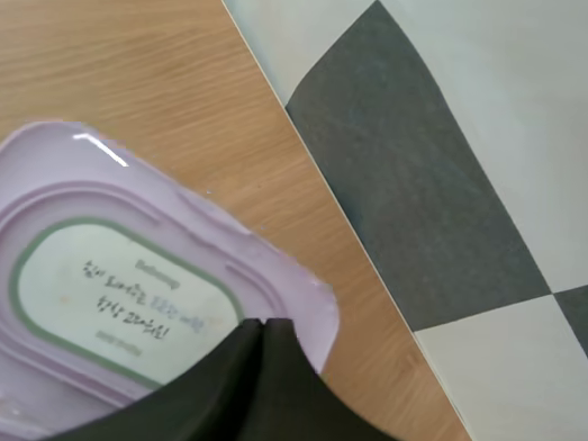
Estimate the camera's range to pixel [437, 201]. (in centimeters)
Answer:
Around 21.1 centimeters
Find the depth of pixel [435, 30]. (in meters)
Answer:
Around 0.182 meters
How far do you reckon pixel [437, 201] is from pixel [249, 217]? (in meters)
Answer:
Around 0.096 meters
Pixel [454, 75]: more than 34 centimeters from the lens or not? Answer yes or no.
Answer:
No
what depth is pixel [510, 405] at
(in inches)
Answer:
Around 8.5 inches
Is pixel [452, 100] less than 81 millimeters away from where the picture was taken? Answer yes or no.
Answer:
No
